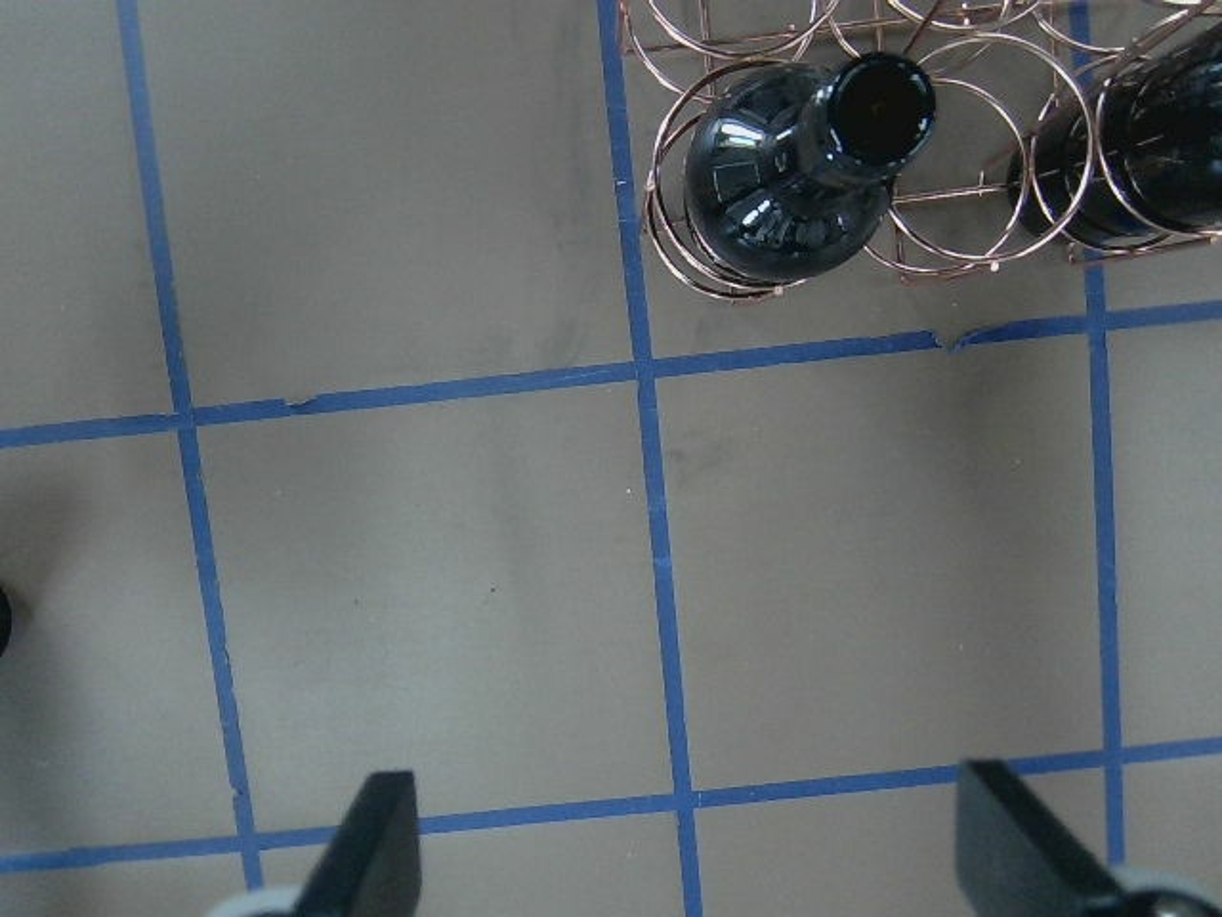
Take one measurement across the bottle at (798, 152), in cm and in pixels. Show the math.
Physical size ≈ 6.8 cm
Edges: (713, 103), (888, 204)
Size in pixels = √((888 - 713)² + (204 - 103)²) = 202 px
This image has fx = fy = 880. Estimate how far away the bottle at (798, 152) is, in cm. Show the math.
Depth = focal length × physical size / size in pixels = 880 × 6.8 / 202 = 29.6 cm
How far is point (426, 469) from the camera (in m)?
0.47
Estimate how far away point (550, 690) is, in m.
0.48
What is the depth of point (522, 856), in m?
0.49
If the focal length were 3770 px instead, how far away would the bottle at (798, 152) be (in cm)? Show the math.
Depth = focal length × physical size / size in pixels = 3770 × 6.8 / 202 = 126.9 cm
